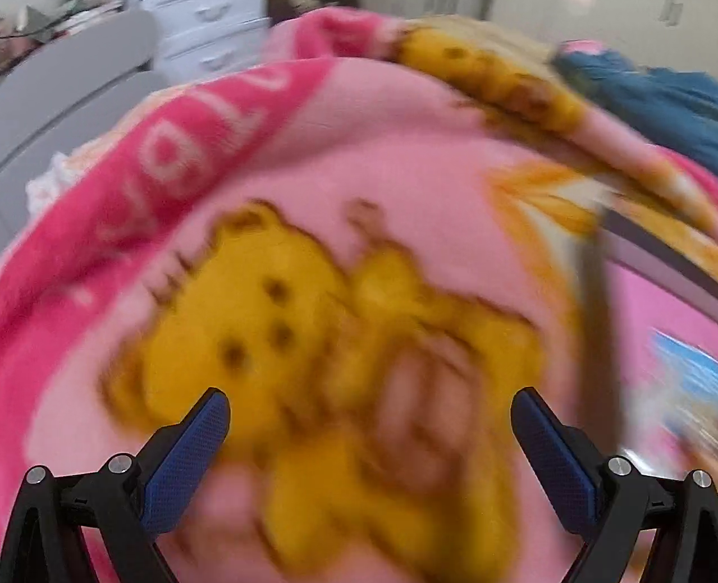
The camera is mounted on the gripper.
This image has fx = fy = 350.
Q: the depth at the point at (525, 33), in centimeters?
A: 167.3 cm
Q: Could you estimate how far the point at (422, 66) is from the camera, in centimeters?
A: 27.3 cm
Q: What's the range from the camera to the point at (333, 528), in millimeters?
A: 115 mm
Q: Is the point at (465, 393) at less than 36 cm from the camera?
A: Yes
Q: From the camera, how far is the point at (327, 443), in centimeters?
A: 13.5 cm
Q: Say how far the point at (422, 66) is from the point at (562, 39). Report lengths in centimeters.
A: 236.7 cm
